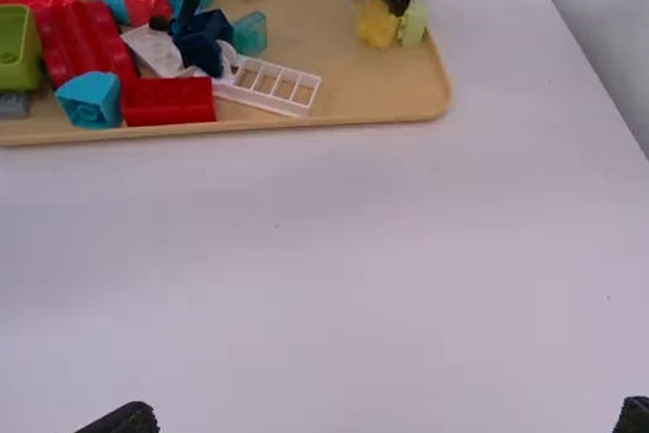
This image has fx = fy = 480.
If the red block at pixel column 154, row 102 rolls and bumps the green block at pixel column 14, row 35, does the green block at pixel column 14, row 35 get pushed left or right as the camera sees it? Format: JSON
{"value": "left"}

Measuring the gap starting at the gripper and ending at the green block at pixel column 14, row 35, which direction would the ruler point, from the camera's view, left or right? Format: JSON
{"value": "left"}

